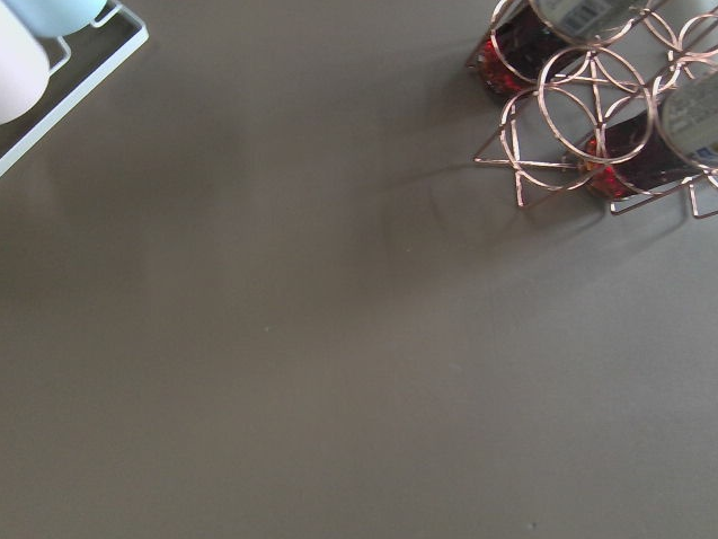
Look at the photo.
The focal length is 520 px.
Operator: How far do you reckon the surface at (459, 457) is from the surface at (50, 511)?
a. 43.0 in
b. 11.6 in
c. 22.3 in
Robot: b
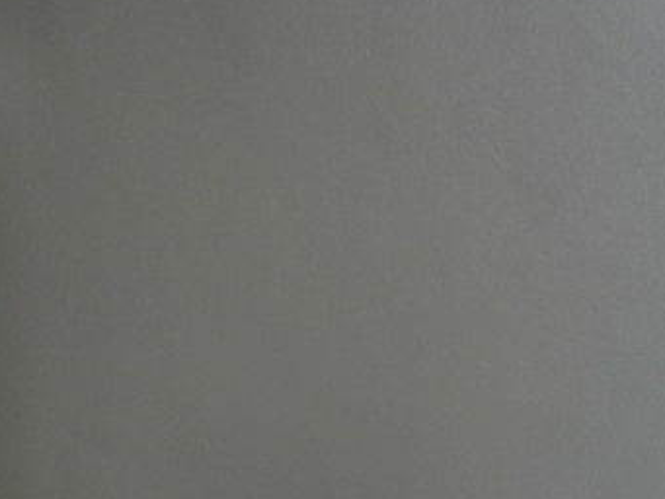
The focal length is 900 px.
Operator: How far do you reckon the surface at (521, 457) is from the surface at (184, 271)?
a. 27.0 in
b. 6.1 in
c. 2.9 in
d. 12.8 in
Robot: b
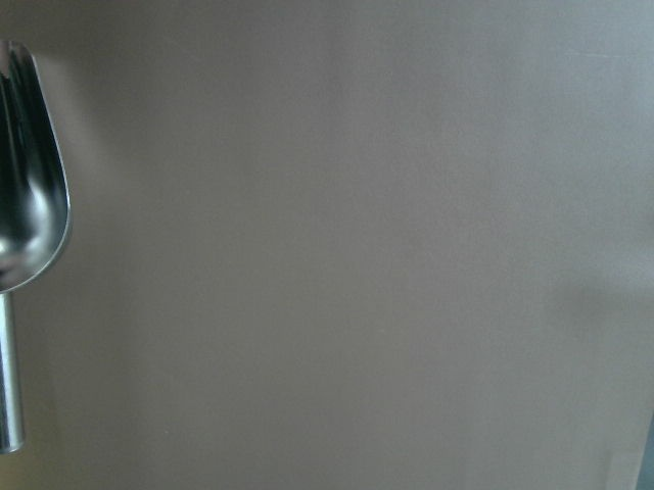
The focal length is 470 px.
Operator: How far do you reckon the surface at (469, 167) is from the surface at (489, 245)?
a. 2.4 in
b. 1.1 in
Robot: a
